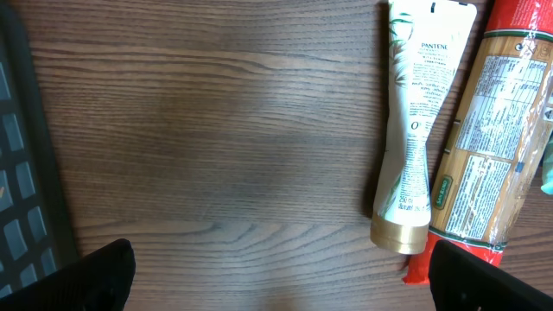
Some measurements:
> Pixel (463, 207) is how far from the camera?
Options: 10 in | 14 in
10 in
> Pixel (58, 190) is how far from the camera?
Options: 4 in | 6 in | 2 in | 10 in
10 in
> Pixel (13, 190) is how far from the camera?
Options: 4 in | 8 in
8 in
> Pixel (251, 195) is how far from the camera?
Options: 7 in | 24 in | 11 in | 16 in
11 in
